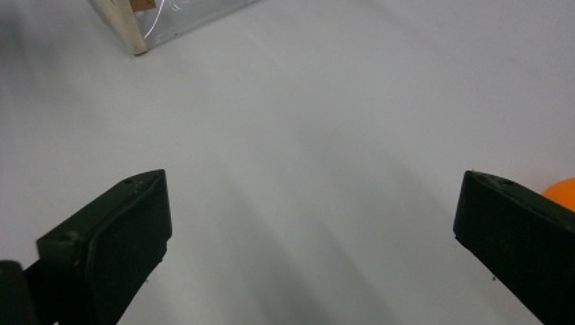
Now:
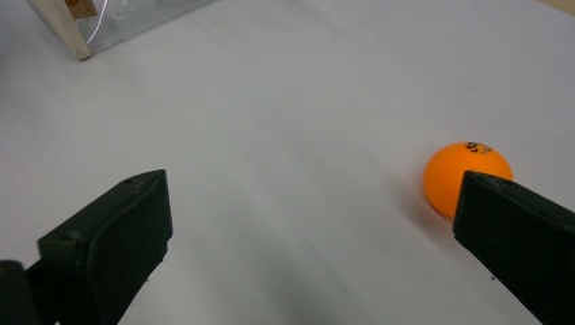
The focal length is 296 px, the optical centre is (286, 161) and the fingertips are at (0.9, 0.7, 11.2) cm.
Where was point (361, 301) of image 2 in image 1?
out of view
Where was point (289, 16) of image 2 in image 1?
[356, 14]
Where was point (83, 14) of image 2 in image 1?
[142, 6]
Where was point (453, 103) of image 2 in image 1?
[550, 120]
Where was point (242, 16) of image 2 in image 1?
[304, 12]
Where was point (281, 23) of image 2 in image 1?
[348, 21]
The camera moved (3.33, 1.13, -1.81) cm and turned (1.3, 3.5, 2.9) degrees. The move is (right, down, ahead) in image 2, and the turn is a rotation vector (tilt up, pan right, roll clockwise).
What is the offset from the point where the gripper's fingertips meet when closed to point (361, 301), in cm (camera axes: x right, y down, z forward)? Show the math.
Match in image 1: out of view, so can't triangulate
Depth ≈ 14.2 cm
Right of the camera = (x - centre x) · depth / focal length = (361 - 286) · 14.2 / 296 = 3.6 cm
Down from the camera = (y - centre y) · depth / focal length = (301 - 161) · 14.2 / 296 = 6.7 cm
Offset = (right, down, depth) - fingertips = (3.6, 6.7, 14.2) - (0.9, 0.7, 11.2) = (2.7, 6.0, 3.0) cm
Is that point where the fingertips would close? no
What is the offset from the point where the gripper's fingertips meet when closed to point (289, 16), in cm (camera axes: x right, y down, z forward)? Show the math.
Match in image 1: (356, 14)
Lens distortion: small
Without the rotation = (356, 14) rotated by (-1.3, -3.5, -2.9) degrees = (329, 21)
Disparity in x = 329 - 289 = 40 px
Pixels from centre = 329 - 286 = 43 px
Depth = (focal length · move right - pixels from centre · move ahead) / disparity = (296 · 3.33 - 43 · (-1.81)) / 40 = (985.68 - (-77.83)) / 40 = 1063.51 / 40 = 26.6 cm
Right of the camera = (x - centre x) · depth / focal length = (289 - 286) · 26.6 / 296 = 0.3 cm
Down from the camera = (y - centre y) · depth / focal length = (16 - 161) · 26.6 / 296 = -13.0 cm
Offset = (right, down, depth) - fingertips = (0.3, -13.0, 26.6) - (0.9, 0.7, 11.2) = (-0.6, -13.7, 15.4) cm
Is that point where the fingertips would close? no
